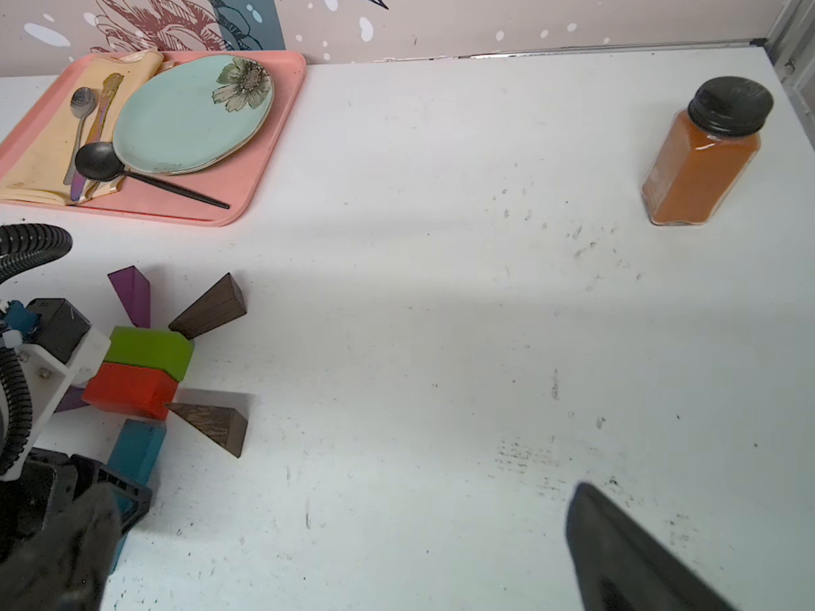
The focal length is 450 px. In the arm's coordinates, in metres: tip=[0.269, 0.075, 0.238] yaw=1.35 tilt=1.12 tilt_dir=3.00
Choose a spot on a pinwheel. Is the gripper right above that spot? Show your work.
Pinwheel: pixel (141, 366)
Going straight down, the gripper lands at: (401, 582)
Offset right in the image ≈ -0.192 m
Offset up in the image ≈ 0.128 m
Image right, in the arm's axes = (cos(yaw), sin(yaw)) = (cos(1.35), sin(1.35)) = (0.219, 0.976)
Image up, in the arm's axes = (-sin(yaw), cos(yaw)) = (-0.976, 0.219)
Move = offset right × image right + offset up × image up = -0.192 × (0.219, 0.976) + 0.128 × (-0.976, 0.219) = (-0.167, -0.159) m
Target = tip + move = (0.269, 0.075) + (-0.167, -0.159) = (0.102, -0.084) m
Length of the move = √((-0.167)² + (-0.159)²) = 0.231 m
Lined up (within 0.02 m)? 0.231 ≥ 0.02, so no
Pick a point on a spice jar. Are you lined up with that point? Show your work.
Spice jar: pixel (702, 165)
Going straight down, the gripper lands at: (401, 582)
Offset right in the image ≈ 0.230 m
Offset up in the image ≈ 0.222 m
Image right, in the arm's axes = (cos(yaw), sin(yaw)) = (cos(1.35), sin(1.35)) = (0.219, 0.976)
Image up, in the arm's axes = (-sin(yaw), cos(yaw)) = (-0.976, 0.219)
Move = offset right × image right + offset up × image up = 0.230 × (0.219, 0.976) + 0.222 × (-0.976, 0.219) = (-0.166, 0.273) m
Target = tip + move = (0.269, 0.075) + (-0.166, 0.273) = (0.103, 0.348) m
Length of the move = √((-0.166)² + 0.273²) = 0.320 m
Lined up (within 0.02 m)? 0.320 ≥ 0.02, so no
